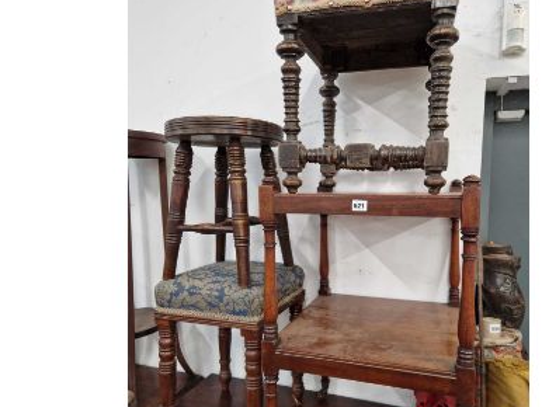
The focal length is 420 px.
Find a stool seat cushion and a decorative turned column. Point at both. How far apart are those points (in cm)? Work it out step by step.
Stool seat cushion: at (225, 292), depth ≈ 112.6 cm
Decorative turned column: at (440, 91), depth ≈ 94.4 cm
Gap in the image plane ≈ 72.0 cm
Depth gap = 112.6 - 94.4 = 18.2 cm
Distance = √(gap in the image plane² + depth gap²) = √(72.0² + 18.2²) = 74.3 cm
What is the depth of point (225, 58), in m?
1.54
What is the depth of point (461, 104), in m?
1.29
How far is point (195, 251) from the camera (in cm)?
164.4
